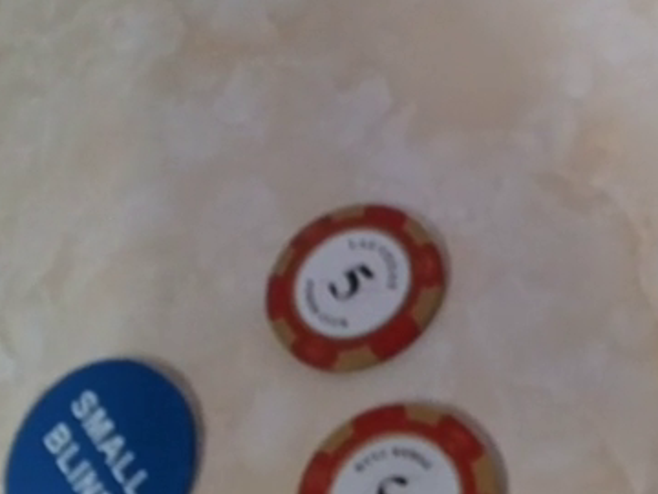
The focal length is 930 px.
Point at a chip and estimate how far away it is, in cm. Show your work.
Location: (357, 282)
Edge pixels: (291, 352), (419, 224)
Size in pixels = √((419 − 291)² + (352 − 224)²) = 181 px
True size ≈ 3.9 cm
Depth = focal length × true size / size in pixels = 930 × 3.9 / 181 = 20.0 cm
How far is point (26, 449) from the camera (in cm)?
20.0
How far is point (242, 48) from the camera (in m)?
0.246
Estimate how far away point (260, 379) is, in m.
0.197
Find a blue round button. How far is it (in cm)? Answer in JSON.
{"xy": [101, 469], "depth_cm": 19.3}
